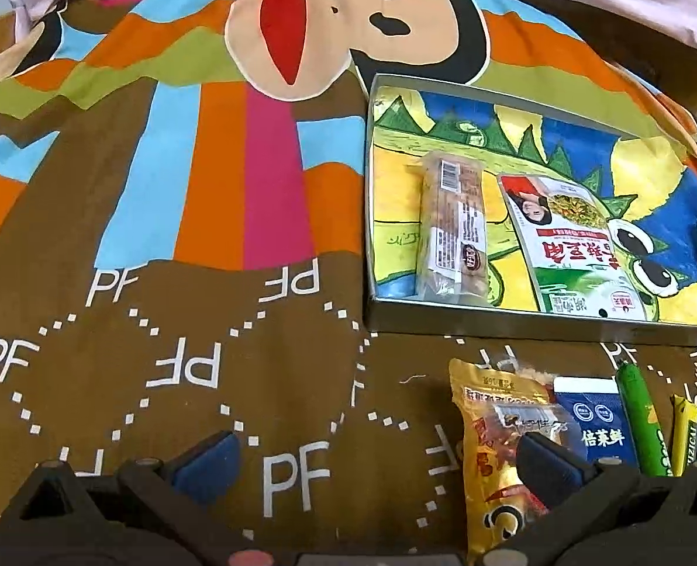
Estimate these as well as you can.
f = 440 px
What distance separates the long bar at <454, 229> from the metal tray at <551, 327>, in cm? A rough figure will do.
roughly 9 centimetres
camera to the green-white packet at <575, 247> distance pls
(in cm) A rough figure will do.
roughly 29 centimetres
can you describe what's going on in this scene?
a gripper is hovering over a brown patterned cloth with colorful stripes and cartoon artwork on it. there's a shallow box with a cartoon design inside holding a couple of packaged items, and more packets are lying on the cloth near the gripper.
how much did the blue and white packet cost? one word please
unknown
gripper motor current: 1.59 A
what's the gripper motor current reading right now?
it's 1.59 A
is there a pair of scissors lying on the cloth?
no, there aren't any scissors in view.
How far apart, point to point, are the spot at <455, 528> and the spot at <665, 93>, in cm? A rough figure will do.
roughly 87 centimetres
